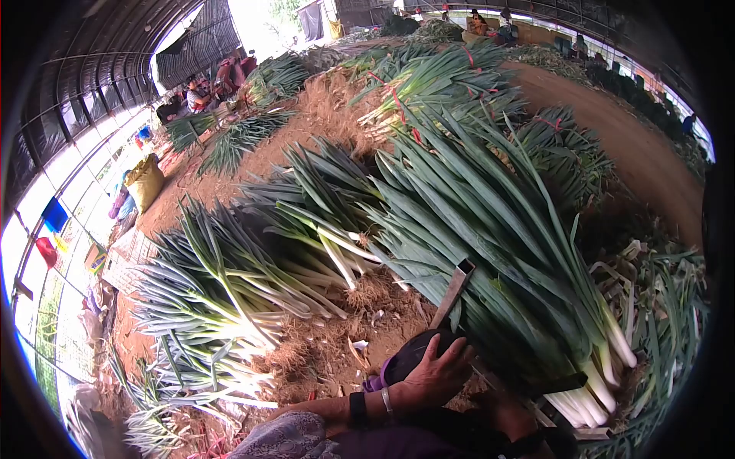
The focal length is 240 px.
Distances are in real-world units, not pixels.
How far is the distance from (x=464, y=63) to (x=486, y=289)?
1255 mm

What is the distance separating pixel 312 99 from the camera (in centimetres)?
217.6

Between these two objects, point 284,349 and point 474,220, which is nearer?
point 474,220

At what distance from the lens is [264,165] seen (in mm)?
1732

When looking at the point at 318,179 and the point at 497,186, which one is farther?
the point at 318,179

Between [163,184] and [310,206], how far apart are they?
9.533 feet

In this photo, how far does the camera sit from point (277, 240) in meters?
1.006

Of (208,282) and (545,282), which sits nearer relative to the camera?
(545,282)

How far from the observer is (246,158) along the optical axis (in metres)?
1.923

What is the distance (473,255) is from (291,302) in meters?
0.578

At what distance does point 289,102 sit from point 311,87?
613 millimetres

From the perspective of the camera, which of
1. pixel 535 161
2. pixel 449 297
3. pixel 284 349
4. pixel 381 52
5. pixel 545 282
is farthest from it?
pixel 381 52

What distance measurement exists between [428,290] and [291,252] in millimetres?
624

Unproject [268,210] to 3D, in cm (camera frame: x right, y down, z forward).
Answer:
(-42.3, -6.1, 99.6)

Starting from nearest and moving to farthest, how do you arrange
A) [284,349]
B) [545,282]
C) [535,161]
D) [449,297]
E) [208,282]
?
[545,282] < [449,297] < [284,349] < [208,282] < [535,161]

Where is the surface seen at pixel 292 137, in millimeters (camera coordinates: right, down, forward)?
(-619, -765, 1927)

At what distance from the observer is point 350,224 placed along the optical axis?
94.2 cm

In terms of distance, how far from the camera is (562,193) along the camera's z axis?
73.9 centimetres

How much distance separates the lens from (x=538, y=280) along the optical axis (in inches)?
10.69

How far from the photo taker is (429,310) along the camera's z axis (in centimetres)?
79.3

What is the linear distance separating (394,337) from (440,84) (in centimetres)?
124.0

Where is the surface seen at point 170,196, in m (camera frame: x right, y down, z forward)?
(-2.185, -0.308, 2.006)

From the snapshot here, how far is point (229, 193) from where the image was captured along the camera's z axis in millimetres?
1610
